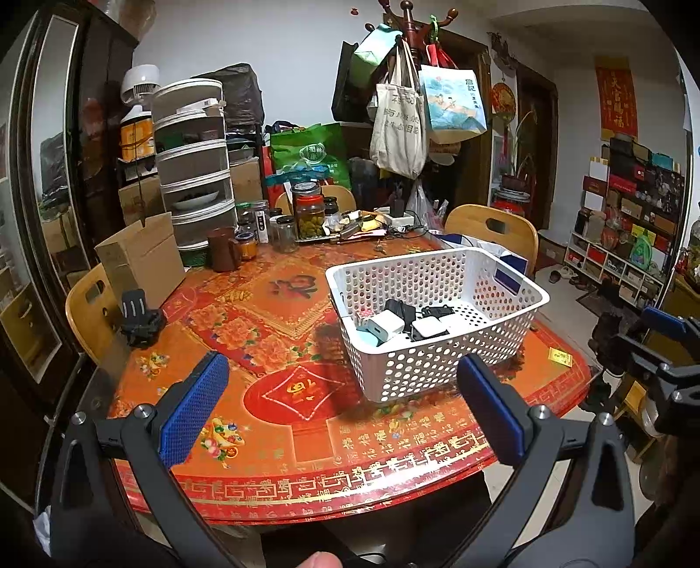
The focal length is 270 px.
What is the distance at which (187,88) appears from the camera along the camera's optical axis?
54.5 cm

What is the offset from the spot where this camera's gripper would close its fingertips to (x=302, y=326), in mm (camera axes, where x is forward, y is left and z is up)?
(380, 73, -63)

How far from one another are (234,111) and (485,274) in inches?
48.08

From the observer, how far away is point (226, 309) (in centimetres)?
57.1

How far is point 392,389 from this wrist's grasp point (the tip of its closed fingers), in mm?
223

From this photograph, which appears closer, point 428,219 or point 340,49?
point 428,219

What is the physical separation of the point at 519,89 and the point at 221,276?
3117 millimetres

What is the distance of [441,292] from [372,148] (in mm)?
797

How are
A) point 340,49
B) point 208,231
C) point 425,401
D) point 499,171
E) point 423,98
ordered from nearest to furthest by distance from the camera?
point 425,401 → point 208,231 → point 423,98 → point 340,49 → point 499,171

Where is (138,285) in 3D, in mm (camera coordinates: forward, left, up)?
(492, 461, -21)

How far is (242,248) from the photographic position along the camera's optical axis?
0.768 meters

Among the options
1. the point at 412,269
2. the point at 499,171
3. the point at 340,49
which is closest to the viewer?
the point at 412,269

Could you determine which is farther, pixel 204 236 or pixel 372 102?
pixel 372 102

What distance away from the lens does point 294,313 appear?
54.7 centimetres

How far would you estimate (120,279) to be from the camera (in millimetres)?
479

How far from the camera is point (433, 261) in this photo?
1.550 feet

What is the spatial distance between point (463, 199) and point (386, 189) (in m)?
1.390

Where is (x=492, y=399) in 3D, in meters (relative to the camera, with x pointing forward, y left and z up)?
(0.076, -0.053, -0.043)

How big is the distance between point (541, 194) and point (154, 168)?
4.047 m

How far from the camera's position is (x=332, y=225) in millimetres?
904

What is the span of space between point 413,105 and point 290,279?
836 mm

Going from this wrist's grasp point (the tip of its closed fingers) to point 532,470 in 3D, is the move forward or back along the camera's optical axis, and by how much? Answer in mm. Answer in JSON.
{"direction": "back", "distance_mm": 89}

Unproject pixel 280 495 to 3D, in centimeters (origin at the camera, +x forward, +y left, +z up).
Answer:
(22.4, 6.8, -24.7)

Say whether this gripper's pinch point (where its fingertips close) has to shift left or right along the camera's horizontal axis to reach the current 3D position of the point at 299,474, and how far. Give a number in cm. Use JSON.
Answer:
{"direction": "left", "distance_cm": 4.7}

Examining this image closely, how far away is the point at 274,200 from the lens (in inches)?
50.67

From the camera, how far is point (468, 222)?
3.117 ft

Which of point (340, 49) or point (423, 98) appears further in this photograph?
point (340, 49)
